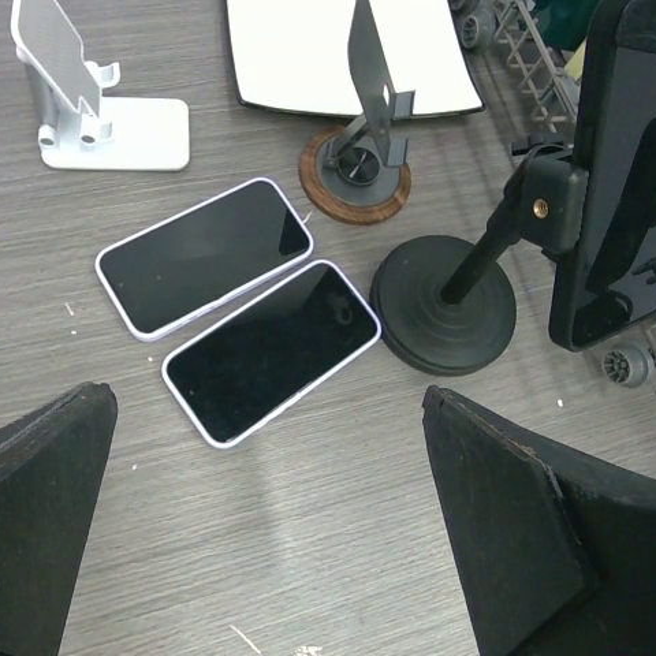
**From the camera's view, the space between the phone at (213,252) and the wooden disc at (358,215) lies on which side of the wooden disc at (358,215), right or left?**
Left

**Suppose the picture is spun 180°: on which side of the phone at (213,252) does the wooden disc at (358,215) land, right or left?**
Left

